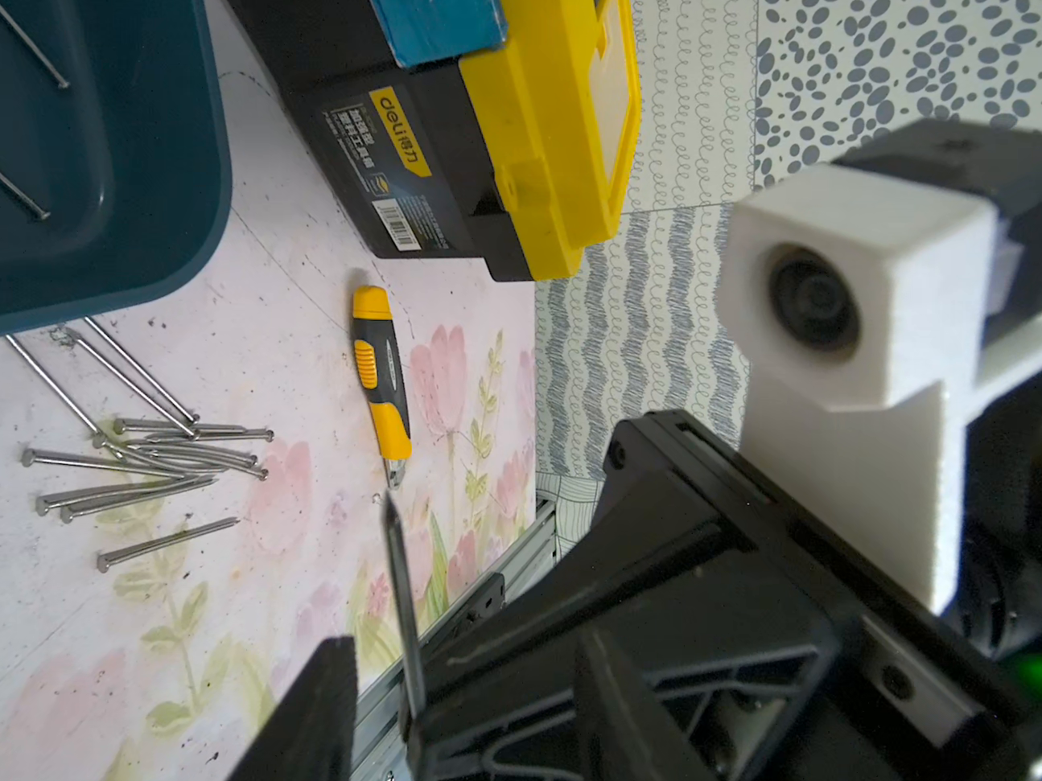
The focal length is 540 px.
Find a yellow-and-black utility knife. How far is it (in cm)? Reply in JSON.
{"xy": [376, 356], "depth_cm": 38.8}
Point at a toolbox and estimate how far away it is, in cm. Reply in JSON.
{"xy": [463, 104], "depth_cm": 27.1}
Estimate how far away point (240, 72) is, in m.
0.302
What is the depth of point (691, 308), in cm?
71.4
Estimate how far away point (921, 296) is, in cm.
7.8
